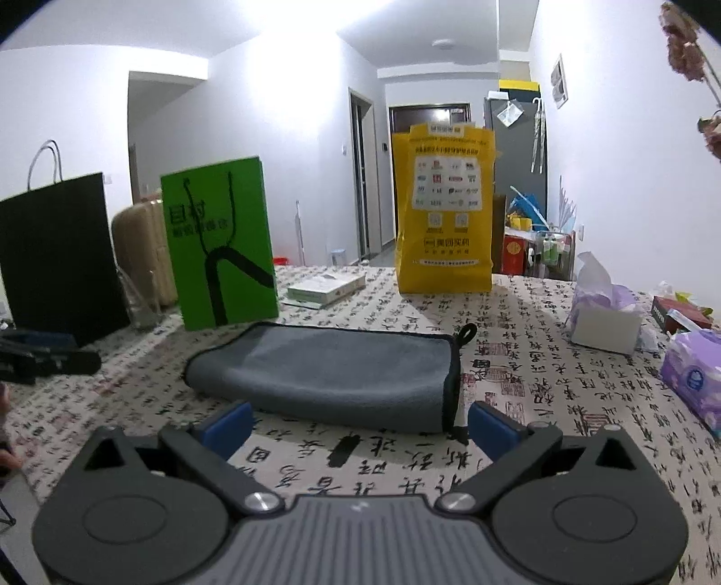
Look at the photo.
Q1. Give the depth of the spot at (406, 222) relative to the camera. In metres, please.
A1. Roughly 0.56 m.

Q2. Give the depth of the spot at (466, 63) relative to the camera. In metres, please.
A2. Roughly 3.26 m.

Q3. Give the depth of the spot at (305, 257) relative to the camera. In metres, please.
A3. Roughly 3.11 m.

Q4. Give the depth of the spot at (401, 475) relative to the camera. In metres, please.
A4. Roughly 0.24 m.

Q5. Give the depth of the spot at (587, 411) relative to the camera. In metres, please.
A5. Roughly 0.27 m.

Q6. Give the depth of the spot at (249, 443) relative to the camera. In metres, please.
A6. Roughly 0.28 m.

